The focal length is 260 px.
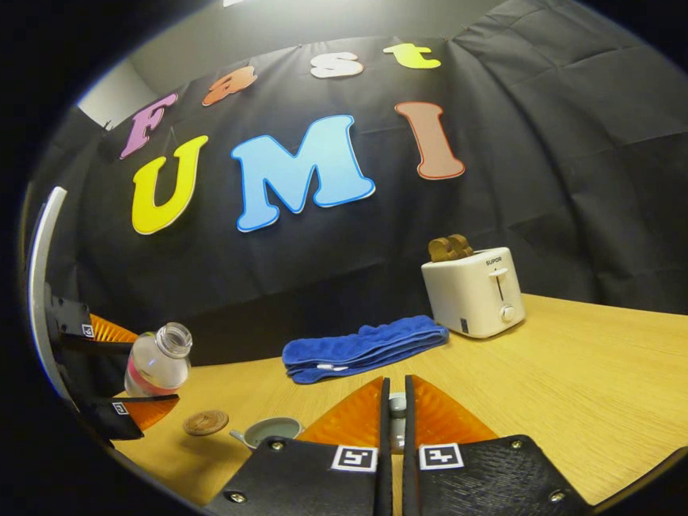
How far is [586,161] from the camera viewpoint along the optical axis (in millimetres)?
357

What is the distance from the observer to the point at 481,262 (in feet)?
1.250

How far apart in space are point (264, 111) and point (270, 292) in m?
0.708

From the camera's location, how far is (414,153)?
0.699 meters

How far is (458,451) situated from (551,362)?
0.967 ft

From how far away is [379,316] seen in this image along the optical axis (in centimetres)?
65.8

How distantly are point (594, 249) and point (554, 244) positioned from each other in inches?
5.08

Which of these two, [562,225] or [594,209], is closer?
[594,209]

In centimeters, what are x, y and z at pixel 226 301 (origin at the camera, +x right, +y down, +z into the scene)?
(-34.4, 13.2, 66.3)

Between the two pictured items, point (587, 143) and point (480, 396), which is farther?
point (587, 143)

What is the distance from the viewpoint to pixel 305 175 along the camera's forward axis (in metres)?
0.690

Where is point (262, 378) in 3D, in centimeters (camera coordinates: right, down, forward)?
(-19.9, 30.1, 49.4)

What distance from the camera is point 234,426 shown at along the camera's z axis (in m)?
0.287

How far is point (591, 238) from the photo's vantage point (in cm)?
38.6

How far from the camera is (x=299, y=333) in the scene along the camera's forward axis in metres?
0.658

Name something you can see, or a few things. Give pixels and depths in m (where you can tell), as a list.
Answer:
- teapot lid (398, 406)
- folded blue towel (362, 345): 0.494 m
- table (599, 389)
- bottle (156, 362)
- white toaster (477, 291): 0.385 m
- round brown coaster (207, 422)

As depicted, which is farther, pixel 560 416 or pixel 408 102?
pixel 408 102

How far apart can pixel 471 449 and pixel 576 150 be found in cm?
73.6
